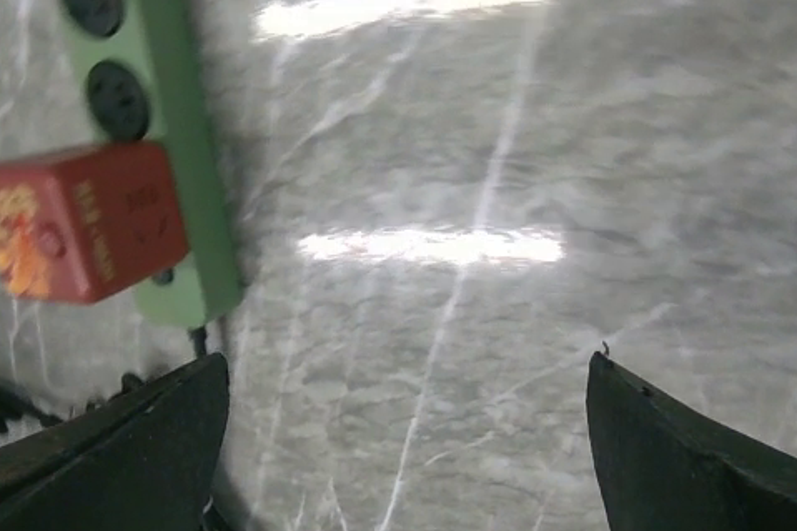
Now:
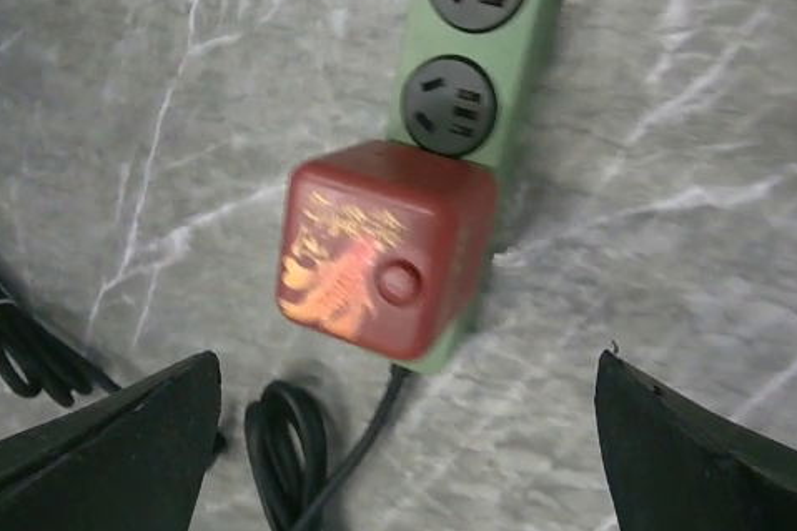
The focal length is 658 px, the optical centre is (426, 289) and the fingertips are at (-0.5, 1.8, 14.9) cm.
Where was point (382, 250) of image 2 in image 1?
[32, 217]
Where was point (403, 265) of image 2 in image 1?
[48, 224]
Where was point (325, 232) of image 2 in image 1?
[0, 217]
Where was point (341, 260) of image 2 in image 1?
[16, 235]
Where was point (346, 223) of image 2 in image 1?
[7, 205]
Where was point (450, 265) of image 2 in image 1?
[80, 215]
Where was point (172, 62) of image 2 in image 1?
out of view
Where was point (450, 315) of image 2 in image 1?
[139, 260]
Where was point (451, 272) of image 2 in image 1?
[85, 220]
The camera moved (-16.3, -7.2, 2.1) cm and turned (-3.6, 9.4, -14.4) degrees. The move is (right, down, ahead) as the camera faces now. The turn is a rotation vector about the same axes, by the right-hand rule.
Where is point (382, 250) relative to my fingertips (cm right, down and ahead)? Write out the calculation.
In image 1: (32, 217)
Lens distortion: small
Corrected for the turn = (32, 217) rotated by (3.6, -9.4, 14.4) degrees = (-97, 40)
Parallax in x = -97 - 382 = -479 px
Pixels from centre = -97 - 426 = -523 px
Depth = (focal length × move right - pixels from centre × move ahead) / parallax = (658 × (-16.3) - (-523) × 2.1) / (-479) = (-10725.4 - (-1098.3)) / (-479) = -9627.1 / (-479) = 20.1 cm
Right of the camera = (x - centre x) × depth / focal length = (382 - 426) × 20.1 / 658 = -1.3 cm
Down from the camera = (y - centre y) × depth / focal length = (250 - 289) × 20.1 / 658 = -1.2 cm
From the fingertips = (right, down, depth) - fingertips = (-1.3, -1.2, 20.1) - (-0.5, 1.8, 14.9) = (-0.8, -3.0, 5.2) cm
Is that point where the fingertips would close? no
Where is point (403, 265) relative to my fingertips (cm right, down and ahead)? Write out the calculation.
In image 1: (48, 224)
Lens distortion: small
Corrected for the turn = (48, 224) rotated by (3.6, -9.4, 14.4) degrees = (-79, 53)
Parallax in x = -79 - 403 = -482 px
Pixels from centre = -79 - 426 = -505 px
Depth = (focal length × move right - pixels from centre × move ahead) / parallax = (658 × (-16.3) - (-505) × 2.1) / (-482) = (-10725.4 - (-1060.5)) / (-482) = -9664.9 / (-482) = 20.1 cm
Right of the camera = (x - centre x) × depth / focal length = (403 - 426) × 20.1 / 658 = -0.7 cm
Down from the camera = (y - centre y) × depth / focal length = (265 - 289) × 20.1 / 658 = -0.7 cm
From the fingertips = (right, down, depth) - fingertips = (-0.7, -0.7, 20.1) - (-0.5, 1.8, 14.9) = (-0.2, -2.5, 5.2) cm
Is that point where the fingertips would close? no
